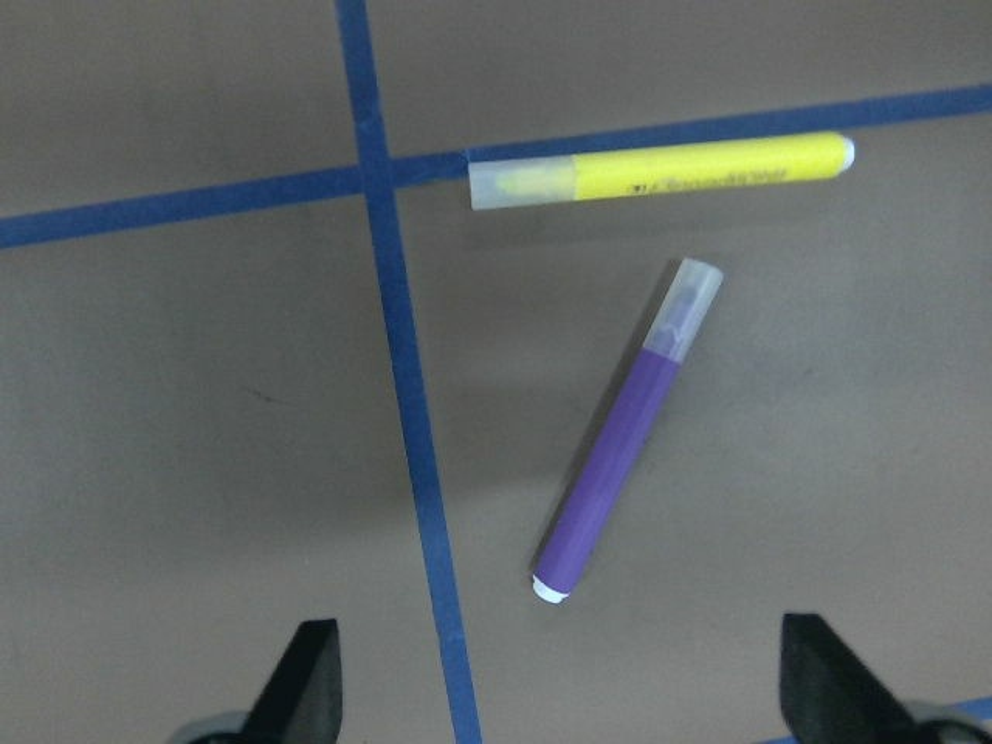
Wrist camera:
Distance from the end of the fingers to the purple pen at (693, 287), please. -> About 4.7 inches
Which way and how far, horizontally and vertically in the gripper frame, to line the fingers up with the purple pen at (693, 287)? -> 1.9 inches right, 3.1 inches up
